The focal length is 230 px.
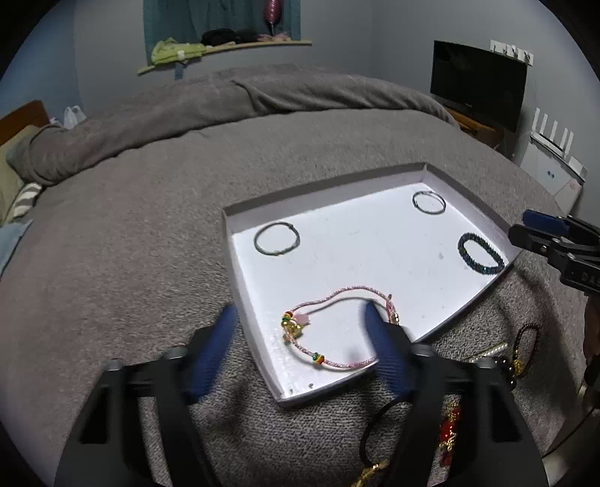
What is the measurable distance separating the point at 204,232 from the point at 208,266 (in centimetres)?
5.6

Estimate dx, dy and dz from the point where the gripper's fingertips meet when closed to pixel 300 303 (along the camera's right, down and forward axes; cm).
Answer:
(0.0, 1.1, 5.4)

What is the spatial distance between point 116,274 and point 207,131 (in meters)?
0.483

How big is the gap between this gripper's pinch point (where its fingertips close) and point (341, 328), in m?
0.056

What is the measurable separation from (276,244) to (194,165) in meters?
0.290

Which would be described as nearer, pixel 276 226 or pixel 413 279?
pixel 413 279

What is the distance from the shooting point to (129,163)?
45.8 cm

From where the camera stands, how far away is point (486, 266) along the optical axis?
189mm

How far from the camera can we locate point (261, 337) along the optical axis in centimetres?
16.1

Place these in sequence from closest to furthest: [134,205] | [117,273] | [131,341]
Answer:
[131,341], [117,273], [134,205]

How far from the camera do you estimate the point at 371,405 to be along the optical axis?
12.1 centimetres

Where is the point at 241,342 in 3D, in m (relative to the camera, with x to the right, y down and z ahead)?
(-0.045, 0.074, 0.165)

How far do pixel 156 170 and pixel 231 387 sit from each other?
0.450 meters

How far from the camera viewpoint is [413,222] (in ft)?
0.812

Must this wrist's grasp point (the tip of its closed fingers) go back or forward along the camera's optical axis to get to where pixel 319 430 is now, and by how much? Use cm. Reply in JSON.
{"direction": "back", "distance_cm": 1.9}

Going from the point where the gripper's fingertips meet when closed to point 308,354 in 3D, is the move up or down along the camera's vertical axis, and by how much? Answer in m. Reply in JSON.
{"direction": "down", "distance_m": 0.034}

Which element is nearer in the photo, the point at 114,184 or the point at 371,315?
the point at 371,315

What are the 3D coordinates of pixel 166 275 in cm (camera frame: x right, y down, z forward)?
(-14.1, 3.0, 21.5)

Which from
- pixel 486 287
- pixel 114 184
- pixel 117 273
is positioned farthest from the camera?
pixel 114 184

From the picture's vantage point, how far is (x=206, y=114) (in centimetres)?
55.7

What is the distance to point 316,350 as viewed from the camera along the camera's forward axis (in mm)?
155

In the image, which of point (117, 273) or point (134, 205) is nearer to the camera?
point (117, 273)

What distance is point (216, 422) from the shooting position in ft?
0.383

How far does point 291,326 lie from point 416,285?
4.67 inches

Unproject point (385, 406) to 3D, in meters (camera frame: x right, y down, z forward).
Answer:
(0.056, 0.104, 0.117)

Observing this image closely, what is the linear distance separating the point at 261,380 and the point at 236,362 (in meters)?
0.024

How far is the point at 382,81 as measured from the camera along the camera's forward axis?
2.163 ft
